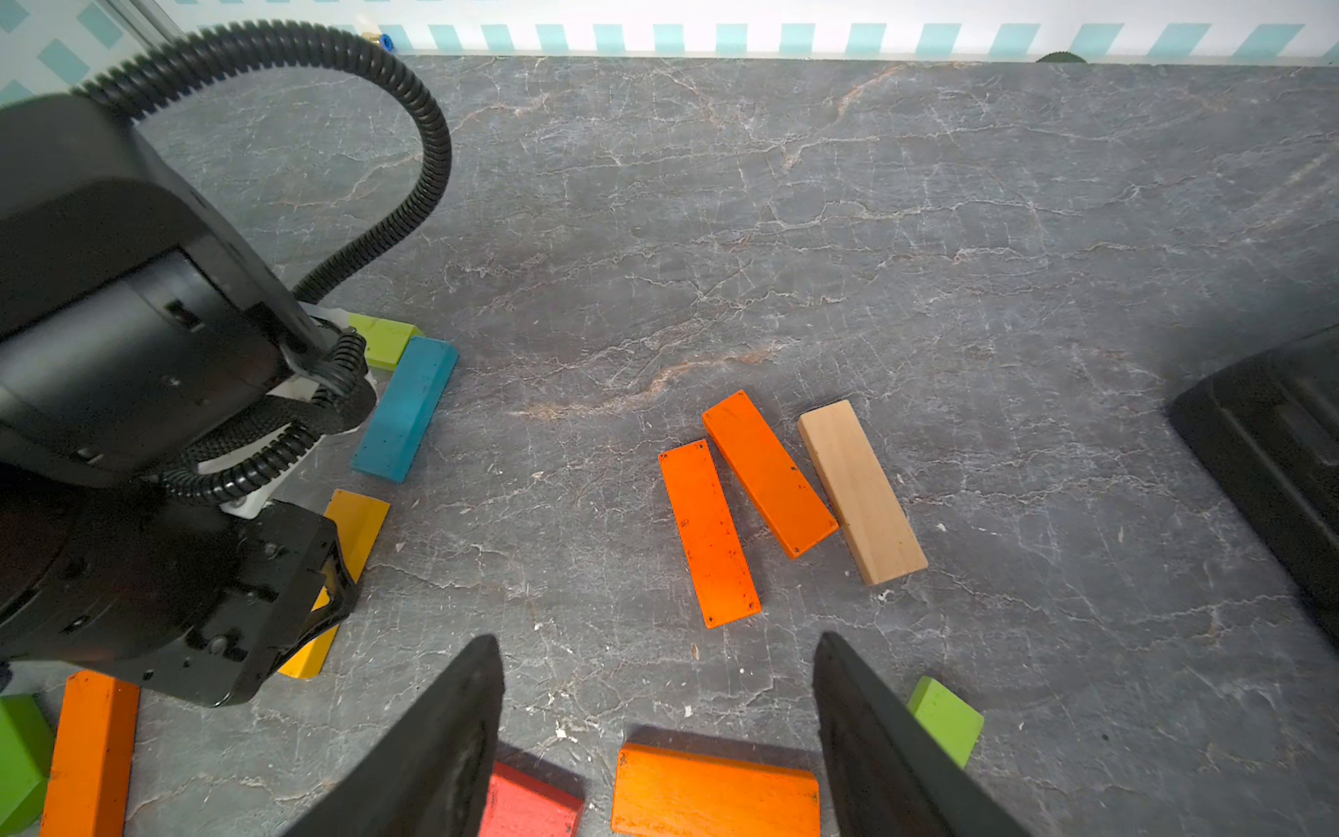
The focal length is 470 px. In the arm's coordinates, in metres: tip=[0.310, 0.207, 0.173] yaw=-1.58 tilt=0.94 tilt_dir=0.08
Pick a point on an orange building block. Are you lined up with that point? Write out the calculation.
Orange building block: at (722, 579)
Spot straight below the gripper: (697, 665)
Gap right in the image ≈ 0.015 m
Gap up in the image ≈ 0.037 m
Image right, in the arm's axes = (cos(yaw), sin(yaw)) = (cos(-1.58), sin(-1.58)) = (-0.009, -1.000)
Image up, in the arm's axes = (-sin(yaw), cos(yaw)) = (1.000, -0.009)
Move = gap right × image right + gap up × image up = 0.015 × (-0.009, -1.000) + 0.037 × (1.000, -0.009) = (0.037, -0.015) m
New position = tip + move = (0.310, 0.207) + (0.037, -0.015) = (0.347, 0.192) m
Distance to move = √(0.037² + (-0.015)²) = 0.040 m
Lined up (within 0.02 m)? 0.040 ≥ 0.02, so no
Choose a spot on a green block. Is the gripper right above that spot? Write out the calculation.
Green block: at (946, 716)
Spot straight below the gripper: (697, 665)
Gap right in the image ≈ 0.111 m
Gap up in the image ≈ -0.017 m
Image right, in the arm's axes = (cos(yaw), sin(yaw)) = (cos(-1.58), sin(-1.58)) = (-0.009, -1.000)
Image up, in the arm's axes = (-sin(yaw), cos(yaw)) = (1.000, -0.009)
Move = gap right × image right + gap up × image up = 0.111 × (-0.009, -1.000) + (-0.017) × (1.000, -0.009) = (-0.018, -0.111) m
New position = tip + move = (0.310, 0.207) + (-0.018, -0.111) = (0.292, 0.096) m
Distance to move = √((-0.018)² + (-0.111)²) = 0.112 m
Lined up (within 0.02 m)? 0.112 ≥ 0.02, so no
